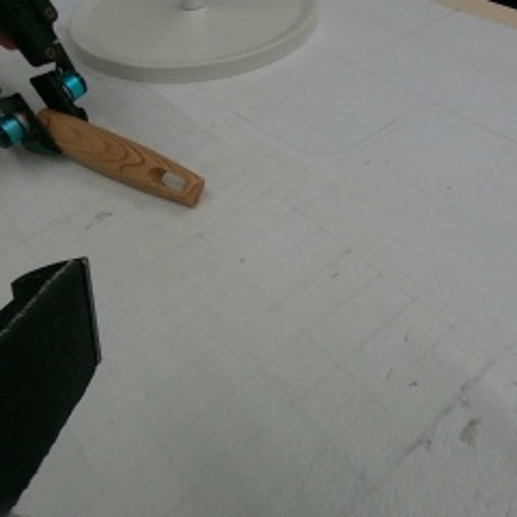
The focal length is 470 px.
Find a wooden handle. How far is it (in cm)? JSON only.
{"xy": [100, 149], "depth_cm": 26.3}
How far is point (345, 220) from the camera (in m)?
0.238
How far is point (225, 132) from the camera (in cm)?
29.5
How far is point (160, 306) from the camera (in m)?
0.211
